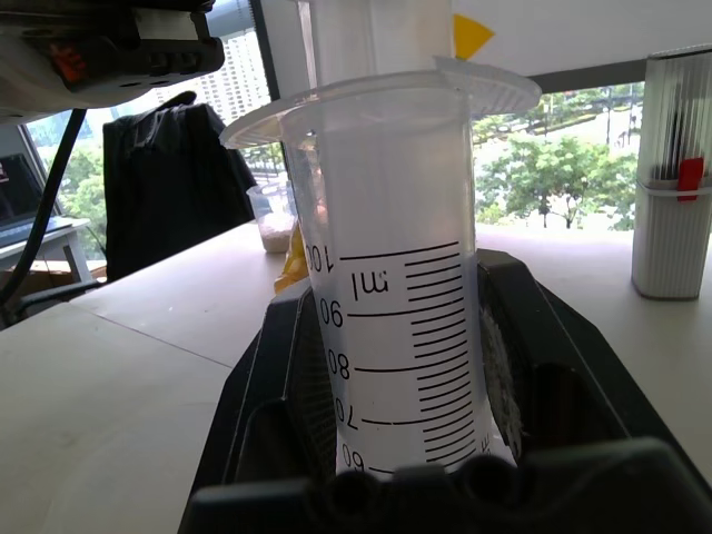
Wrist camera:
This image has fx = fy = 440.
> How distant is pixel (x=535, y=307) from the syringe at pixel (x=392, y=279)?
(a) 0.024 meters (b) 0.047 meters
a
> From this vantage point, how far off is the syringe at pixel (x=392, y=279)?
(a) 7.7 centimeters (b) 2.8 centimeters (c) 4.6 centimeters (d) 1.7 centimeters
a
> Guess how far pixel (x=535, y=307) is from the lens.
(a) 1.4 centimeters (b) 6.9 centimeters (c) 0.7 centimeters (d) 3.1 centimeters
b
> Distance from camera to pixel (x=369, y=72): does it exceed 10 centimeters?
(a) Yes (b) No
b
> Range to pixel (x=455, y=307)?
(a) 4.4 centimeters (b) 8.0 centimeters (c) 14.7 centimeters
b
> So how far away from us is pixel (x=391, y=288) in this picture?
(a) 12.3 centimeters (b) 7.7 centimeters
b
